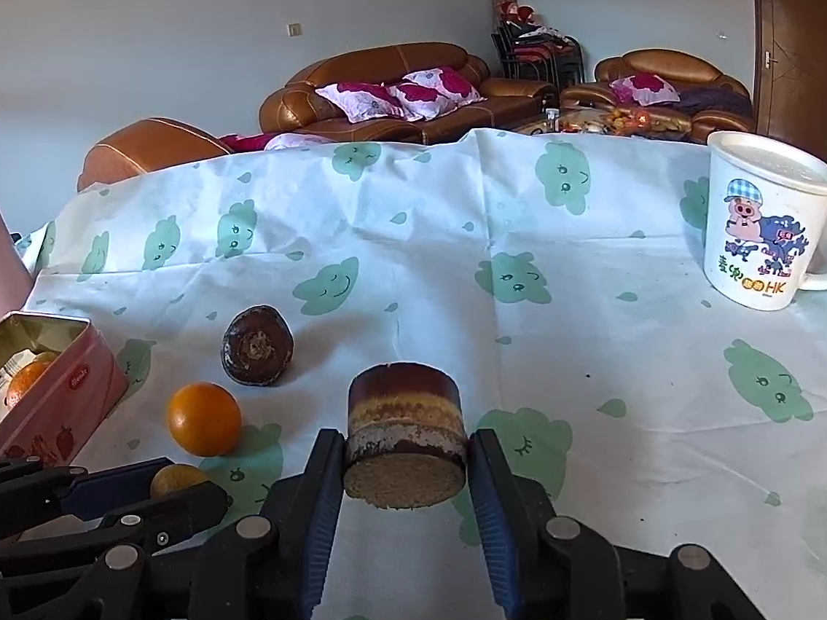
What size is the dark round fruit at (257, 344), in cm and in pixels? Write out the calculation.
Actual size ≈ 4.1 cm
Opposite edges: (257, 306), (257, 385)
Size in the image = 385 − 306 = 79 px
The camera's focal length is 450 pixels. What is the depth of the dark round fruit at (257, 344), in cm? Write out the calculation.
Depth = focal length × actual size ÷ size in the image = 450 × 4.1 ÷ 79 = 23.4 cm
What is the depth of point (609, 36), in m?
3.122
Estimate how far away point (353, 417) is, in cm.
12.0
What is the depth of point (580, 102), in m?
2.869
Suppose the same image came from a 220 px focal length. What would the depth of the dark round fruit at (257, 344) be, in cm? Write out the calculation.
Depth = focal length × actual size ÷ size in the image = 220 × 4.1 ÷ 79 = 11.4 cm
